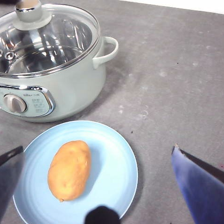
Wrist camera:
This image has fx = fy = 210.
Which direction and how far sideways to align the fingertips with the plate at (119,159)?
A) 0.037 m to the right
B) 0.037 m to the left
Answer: A
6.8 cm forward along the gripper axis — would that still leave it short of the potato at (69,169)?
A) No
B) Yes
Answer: B
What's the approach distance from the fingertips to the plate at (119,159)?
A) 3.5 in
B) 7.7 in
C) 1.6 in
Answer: B
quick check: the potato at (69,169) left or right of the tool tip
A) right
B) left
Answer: B
